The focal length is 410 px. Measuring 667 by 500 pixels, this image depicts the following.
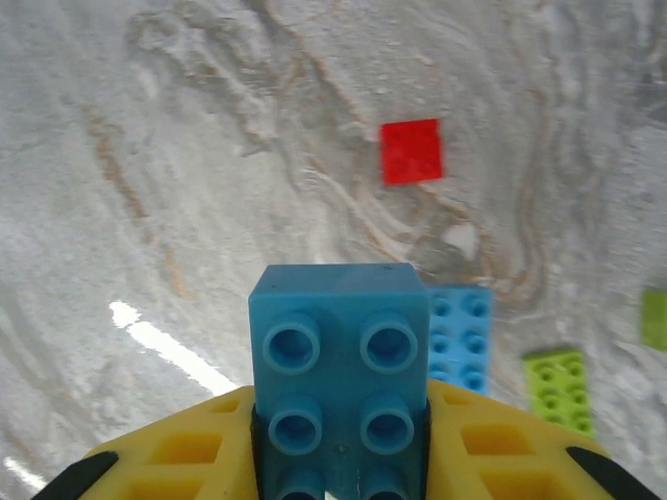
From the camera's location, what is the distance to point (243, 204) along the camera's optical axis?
235 millimetres

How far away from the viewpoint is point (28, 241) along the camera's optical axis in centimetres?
23.7

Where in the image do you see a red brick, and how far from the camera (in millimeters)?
(411, 150), 212 millimeters

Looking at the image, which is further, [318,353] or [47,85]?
[47,85]

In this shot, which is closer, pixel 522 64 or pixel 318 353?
pixel 318 353

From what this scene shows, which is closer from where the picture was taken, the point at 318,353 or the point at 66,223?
the point at 318,353

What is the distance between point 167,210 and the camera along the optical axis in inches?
9.25

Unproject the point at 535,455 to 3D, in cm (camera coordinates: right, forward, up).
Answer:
(3.1, 6.3, -3.2)

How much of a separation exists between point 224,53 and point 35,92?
111 millimetres

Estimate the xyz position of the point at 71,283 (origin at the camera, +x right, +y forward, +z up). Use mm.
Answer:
(-155, 238, -20)

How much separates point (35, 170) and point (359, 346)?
25.0 cm

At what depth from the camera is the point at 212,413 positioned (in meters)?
0.077

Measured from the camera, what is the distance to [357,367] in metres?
0.072

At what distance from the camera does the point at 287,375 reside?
0.073m

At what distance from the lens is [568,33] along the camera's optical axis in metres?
0.228

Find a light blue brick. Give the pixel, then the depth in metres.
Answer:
(339, 358), 0.072 metres

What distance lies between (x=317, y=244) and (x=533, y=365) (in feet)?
0.460

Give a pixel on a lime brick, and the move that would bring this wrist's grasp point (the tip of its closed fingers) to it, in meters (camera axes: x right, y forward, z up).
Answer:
[560, 389], offset (0.126, 0.134, -0.043)

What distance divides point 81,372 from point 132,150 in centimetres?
13.5

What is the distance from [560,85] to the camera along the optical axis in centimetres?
23.0
